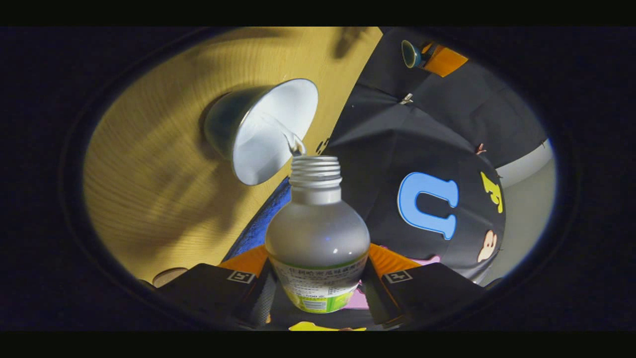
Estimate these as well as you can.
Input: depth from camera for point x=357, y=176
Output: about 48.9 cm
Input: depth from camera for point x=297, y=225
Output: about 7.7 cm
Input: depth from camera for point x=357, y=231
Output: about 8.1 cm
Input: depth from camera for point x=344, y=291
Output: about 8.3 cm
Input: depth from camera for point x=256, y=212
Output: about 31.6 cm
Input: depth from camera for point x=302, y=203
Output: about 8.5 cm
